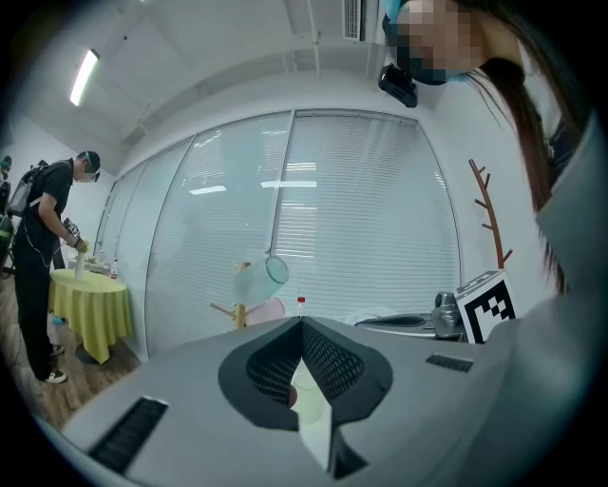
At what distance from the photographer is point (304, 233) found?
736 mm

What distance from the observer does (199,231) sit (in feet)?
2.673

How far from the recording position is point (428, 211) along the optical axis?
674 mm

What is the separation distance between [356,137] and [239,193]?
886 mm

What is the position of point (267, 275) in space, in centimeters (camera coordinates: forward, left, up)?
(22.2, 5.9, -5.1)

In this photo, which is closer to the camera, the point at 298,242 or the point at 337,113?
the point at 298,242

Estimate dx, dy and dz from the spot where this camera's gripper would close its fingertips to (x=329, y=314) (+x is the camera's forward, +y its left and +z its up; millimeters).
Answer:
(527, -110, -285)

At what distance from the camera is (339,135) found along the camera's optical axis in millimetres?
861

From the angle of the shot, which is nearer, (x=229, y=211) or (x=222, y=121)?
(x=229, y=211)

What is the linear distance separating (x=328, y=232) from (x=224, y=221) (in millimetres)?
616

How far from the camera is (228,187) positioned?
857mm

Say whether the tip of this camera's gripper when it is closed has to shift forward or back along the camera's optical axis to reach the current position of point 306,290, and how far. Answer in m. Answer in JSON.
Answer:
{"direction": "forward", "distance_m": 0.565}

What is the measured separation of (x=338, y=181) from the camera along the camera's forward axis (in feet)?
2.553

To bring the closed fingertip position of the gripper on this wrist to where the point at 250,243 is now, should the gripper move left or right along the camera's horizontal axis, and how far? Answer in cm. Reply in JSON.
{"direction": "left", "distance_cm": 30.1}

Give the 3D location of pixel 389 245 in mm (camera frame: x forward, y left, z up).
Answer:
(667, -435, -13)

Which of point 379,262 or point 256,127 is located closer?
point 379,262

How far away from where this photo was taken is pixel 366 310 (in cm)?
52.8

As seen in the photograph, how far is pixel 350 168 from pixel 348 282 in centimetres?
65.3

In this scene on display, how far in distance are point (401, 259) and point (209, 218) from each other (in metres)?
1.146

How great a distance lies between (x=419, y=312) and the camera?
57.1 cm

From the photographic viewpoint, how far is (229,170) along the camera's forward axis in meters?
0.893

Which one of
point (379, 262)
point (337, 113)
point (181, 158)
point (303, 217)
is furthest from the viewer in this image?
point (181, 158)

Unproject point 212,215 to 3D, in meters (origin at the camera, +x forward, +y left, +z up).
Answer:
(0.826, 0.594, 0.180)

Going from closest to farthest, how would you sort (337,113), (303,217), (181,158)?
1. (303,217)
2. (337,113)
3. (181,158)

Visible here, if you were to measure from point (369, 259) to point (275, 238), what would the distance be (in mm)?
486

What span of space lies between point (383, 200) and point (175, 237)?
1.399 metres

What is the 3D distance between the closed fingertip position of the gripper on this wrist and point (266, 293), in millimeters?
150
